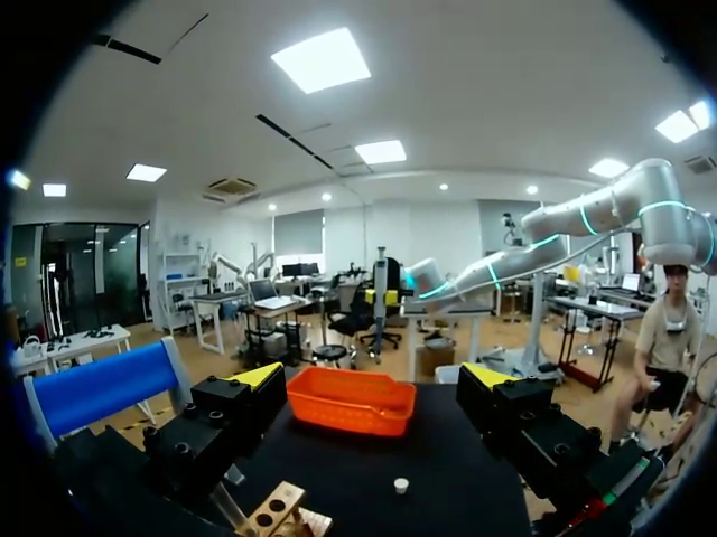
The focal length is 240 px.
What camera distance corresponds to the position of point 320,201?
4967 mm

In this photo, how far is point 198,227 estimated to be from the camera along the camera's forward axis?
3996mm

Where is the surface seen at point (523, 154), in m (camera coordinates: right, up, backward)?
(2.145, 1.751, -2.472)

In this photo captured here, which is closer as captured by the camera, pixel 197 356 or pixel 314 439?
pixel 314 439

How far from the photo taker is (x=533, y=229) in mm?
528

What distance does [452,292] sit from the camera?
2.184 ft

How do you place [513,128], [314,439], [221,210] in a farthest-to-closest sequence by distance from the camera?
[221,210], [513,128], [314,439]

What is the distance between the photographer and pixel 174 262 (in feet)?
11.388

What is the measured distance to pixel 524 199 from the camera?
4390 mm

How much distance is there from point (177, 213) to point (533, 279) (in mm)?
7485

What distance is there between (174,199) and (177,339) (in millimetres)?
2720

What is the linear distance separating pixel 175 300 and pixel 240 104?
3418 mm

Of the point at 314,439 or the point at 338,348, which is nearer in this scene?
the point at 314,439

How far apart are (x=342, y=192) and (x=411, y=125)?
2.471 metres

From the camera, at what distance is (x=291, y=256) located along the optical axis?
598.5 centimetres

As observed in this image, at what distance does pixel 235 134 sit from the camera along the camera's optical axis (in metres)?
1.955

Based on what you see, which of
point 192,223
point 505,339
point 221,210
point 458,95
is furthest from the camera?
point 221,210

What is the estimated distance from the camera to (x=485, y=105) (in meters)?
1.623

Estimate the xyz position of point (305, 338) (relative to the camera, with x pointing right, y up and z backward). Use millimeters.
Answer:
(-877, -793, -3072)

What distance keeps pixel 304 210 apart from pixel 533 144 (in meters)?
5.203

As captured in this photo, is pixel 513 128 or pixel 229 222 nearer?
pixel 513 128

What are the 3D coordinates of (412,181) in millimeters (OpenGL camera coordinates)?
(744, 1714, -3857)

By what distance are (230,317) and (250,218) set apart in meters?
2.624
